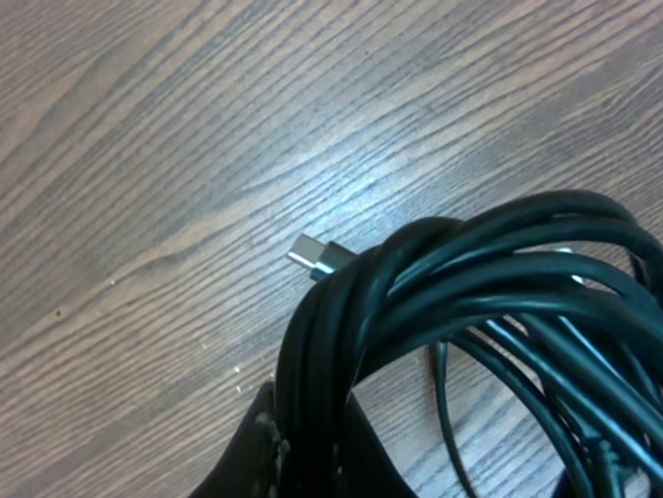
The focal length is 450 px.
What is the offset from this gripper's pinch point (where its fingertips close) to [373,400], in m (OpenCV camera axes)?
(0.027, 0.048, 0.148)

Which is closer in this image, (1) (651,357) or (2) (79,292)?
(1) (651,357)

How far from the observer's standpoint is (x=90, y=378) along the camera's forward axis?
0.817 feet

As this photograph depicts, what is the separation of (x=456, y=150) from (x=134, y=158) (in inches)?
7.33

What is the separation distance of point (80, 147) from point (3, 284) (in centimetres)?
9.3

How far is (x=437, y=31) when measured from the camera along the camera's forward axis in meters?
0.261

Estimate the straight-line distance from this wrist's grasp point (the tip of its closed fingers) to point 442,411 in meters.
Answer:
0.167

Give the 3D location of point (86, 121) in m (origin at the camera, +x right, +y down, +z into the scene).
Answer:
(-0.148, -0.077, 0.264)

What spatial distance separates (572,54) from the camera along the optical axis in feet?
0.843

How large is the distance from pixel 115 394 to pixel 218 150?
0.151m

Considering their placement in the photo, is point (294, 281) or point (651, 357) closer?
point (651, 357)

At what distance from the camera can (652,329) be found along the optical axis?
0.298ft

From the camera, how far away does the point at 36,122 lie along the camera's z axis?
26.5 cm

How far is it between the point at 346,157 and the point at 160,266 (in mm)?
123

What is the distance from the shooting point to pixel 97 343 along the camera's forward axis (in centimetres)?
25.1

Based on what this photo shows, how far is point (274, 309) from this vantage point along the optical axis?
250 millimetres

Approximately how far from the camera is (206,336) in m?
0.249

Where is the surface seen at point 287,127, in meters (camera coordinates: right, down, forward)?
(-0.025, -0.070, 0.259)

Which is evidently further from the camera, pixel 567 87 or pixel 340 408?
pixel 567 87

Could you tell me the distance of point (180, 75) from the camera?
0.264 metres

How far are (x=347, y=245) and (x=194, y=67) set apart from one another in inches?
5.53

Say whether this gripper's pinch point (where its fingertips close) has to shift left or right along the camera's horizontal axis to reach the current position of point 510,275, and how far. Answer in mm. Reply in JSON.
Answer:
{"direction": "right", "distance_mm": 39}

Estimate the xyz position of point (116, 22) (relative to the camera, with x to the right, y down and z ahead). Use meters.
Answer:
(-0.132, -0.139, 0.269)

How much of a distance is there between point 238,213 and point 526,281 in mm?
191

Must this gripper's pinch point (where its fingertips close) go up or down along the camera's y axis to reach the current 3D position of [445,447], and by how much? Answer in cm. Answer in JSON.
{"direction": "down", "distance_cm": 7.2}
